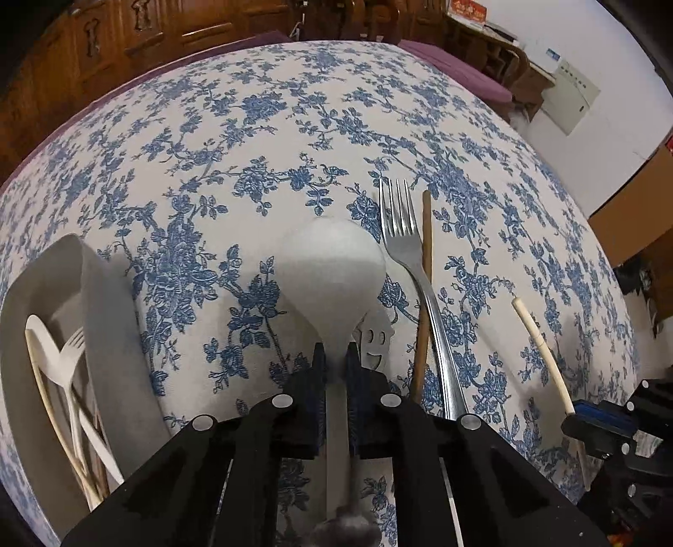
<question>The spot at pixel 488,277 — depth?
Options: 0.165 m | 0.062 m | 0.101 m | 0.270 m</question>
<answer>0.165 m</answer>
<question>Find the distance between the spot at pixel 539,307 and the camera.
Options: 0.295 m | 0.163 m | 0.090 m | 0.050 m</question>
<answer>0.163 m</answer>
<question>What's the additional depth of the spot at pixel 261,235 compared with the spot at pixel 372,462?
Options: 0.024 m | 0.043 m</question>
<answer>0.043 m</answer>
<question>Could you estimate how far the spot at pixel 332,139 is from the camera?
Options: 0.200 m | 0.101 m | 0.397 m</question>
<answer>0.200 m</answer>
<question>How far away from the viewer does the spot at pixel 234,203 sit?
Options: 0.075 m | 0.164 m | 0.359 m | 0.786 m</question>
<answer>0.164 m</answer>
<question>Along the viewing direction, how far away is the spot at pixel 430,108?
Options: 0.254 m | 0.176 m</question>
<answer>0.254 m</answer>
